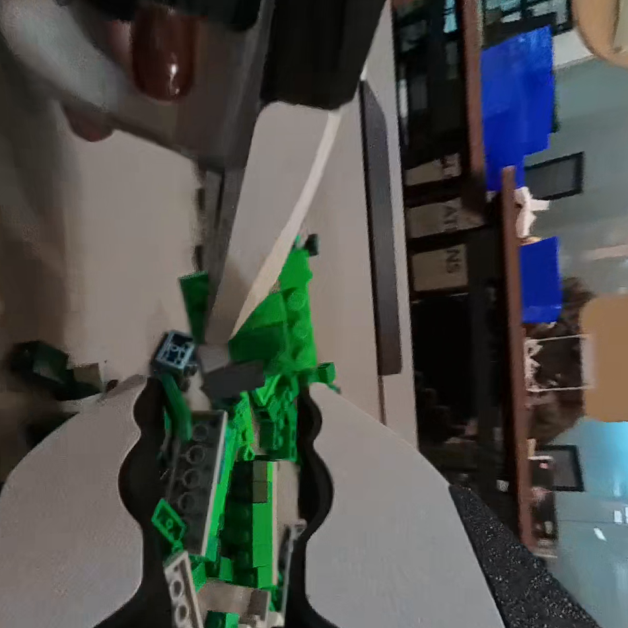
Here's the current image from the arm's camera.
The spot at column 442, row 538 or the spot at column 560, row 391, farther from camera? Answer in a sentence.
Answer: In this photo, of the spot at column 442, row 538 and the spot at column 560, row 391, the more distant one is the spot at column 560, row 391.
Let me know the depth of the spot at column 157, row 18. No need to be exact. Answer in a sentence.
Answer: From the lens, the spot at column 157, row 18 is about 9 centimeters away.
Measure how much further back the spot at column 622, row 571 is relative to the spot at column 499, row 259. No need to be exact. Answer in a sentence.
Answer: Seen from the camera, the spot at column 622, row 571 lies further off than the spot at column 499, row 259 by about 173 centimeters.
how much deeper in the frame is the spot at column 305, row 182 than the spot at column 81, row 516
No need to be exact. Answer in a sentence.
Answer: In this image, the spot at column 305, row 182 is behind the spot at column 81, row 516 by roughly 3 centimeters.
Measure how far the spot at column 442, row 538 and the spot at column 305, row 182 are from each other. No need to be exact. Answer in a sentence.
Answer: The spot at column 305, row 182 lies at a distance from the spot at column 442, row 538 of about 7 centimeters.
